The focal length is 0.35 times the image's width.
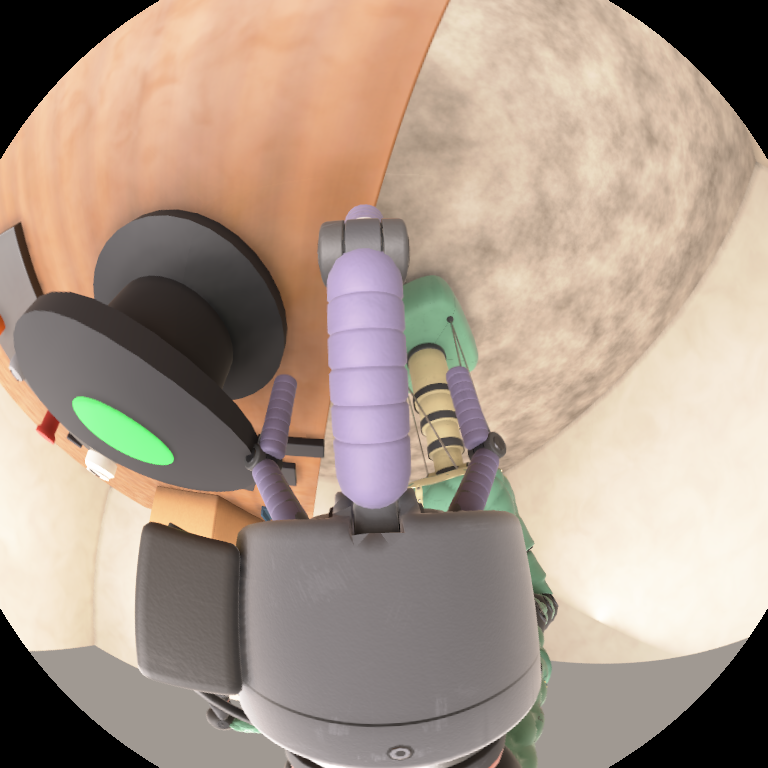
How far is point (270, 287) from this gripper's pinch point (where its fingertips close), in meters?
0.076

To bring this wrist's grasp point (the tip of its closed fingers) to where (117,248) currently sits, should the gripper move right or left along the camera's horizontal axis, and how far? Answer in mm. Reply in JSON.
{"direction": "left", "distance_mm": 167}

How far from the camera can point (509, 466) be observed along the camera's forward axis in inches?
118.72

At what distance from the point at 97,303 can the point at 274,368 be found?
0.150 metres

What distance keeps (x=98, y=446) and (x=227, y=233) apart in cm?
18.7

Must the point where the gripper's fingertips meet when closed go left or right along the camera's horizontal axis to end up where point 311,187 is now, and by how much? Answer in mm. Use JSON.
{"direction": "left", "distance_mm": 32}

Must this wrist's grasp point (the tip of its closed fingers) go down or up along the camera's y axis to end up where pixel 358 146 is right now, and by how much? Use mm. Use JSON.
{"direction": "up", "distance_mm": 97}

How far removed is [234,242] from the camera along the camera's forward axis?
0.123 meters

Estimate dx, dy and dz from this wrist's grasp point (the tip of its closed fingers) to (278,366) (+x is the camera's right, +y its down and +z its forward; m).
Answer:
(-0.076, 0.010, 0.070)

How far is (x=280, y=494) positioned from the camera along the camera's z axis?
9.7 centimetres

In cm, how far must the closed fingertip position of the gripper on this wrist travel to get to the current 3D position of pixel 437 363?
91.6

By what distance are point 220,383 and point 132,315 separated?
0.074 metres

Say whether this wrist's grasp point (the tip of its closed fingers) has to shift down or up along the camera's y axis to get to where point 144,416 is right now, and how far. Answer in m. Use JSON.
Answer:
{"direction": "down", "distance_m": 0.038}

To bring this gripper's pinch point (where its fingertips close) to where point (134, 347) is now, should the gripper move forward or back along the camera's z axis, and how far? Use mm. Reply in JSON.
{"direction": "back", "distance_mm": 69}

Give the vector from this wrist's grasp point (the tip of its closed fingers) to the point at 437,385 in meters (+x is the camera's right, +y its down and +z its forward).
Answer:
(0.197, 0.029, 0.808)

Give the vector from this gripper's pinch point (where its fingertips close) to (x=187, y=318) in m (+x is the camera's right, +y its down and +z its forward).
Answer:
(-0.104, -0.014, -0.010)

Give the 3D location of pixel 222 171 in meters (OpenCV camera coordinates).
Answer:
(-0.088, -0.116, 0.095)

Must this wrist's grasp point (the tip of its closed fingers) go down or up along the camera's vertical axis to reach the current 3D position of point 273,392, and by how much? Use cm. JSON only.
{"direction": "down", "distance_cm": 2.8}

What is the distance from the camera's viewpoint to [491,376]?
5.248 ft

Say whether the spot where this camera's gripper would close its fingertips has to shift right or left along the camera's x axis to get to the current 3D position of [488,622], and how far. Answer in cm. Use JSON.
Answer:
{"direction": "right", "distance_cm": 2.5}
